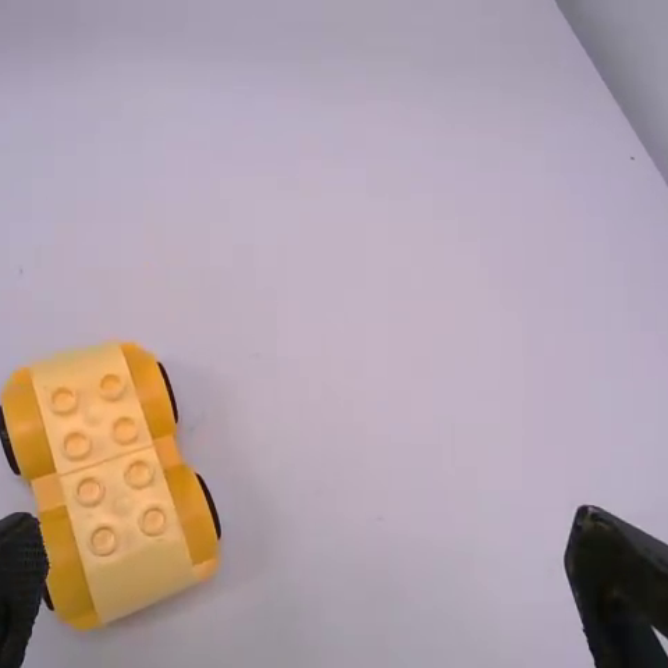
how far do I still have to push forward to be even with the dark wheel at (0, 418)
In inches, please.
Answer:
About 3.4 inches.
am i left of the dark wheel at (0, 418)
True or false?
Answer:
False.
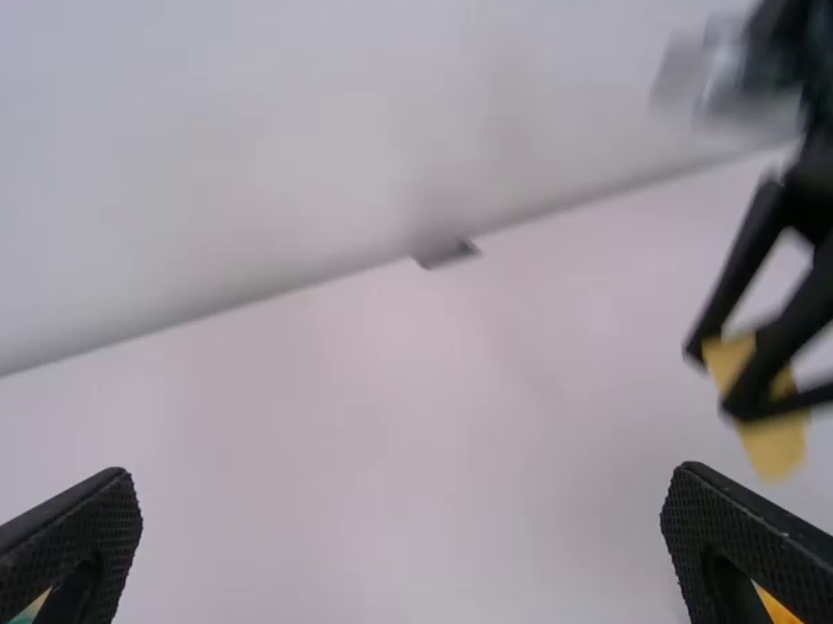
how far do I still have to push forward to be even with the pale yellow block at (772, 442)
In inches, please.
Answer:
About 3.2 inches.
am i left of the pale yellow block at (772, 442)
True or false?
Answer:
True.
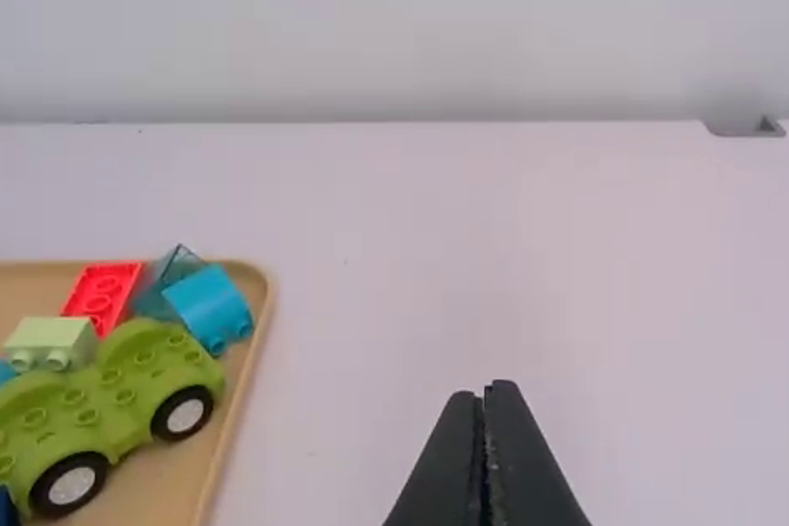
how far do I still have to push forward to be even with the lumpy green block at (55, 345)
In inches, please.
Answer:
About 6.6 inches.
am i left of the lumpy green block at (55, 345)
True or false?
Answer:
False.
